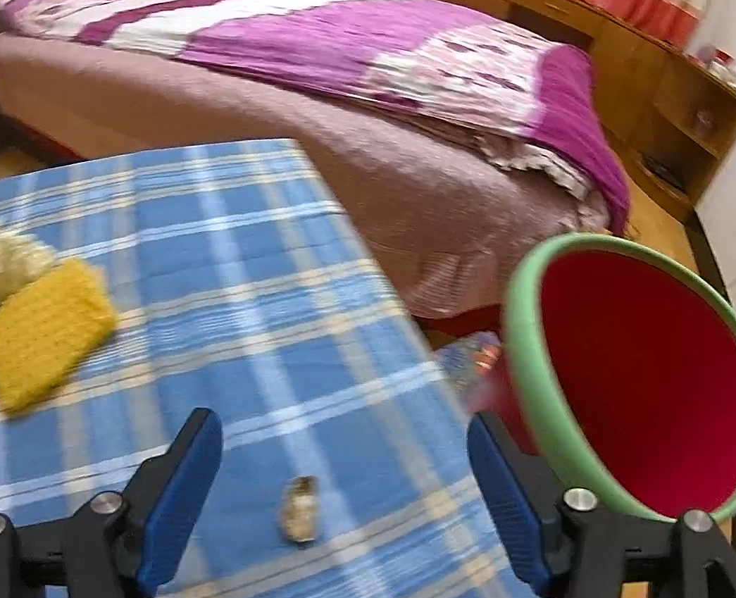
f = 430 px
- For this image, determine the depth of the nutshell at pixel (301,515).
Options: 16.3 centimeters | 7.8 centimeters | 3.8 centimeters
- 16.3 centimeters
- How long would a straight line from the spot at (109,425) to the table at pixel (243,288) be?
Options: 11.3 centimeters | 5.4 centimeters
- 11.3 centimeters
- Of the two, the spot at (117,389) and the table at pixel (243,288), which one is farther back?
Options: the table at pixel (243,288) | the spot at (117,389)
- the table at pixel (243,288)
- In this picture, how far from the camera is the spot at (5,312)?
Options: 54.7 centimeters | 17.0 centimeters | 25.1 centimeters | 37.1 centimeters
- 17.0 centimeters
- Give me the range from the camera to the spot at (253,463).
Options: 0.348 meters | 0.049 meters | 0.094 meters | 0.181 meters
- 0.181 meters
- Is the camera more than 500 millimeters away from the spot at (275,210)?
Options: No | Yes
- No
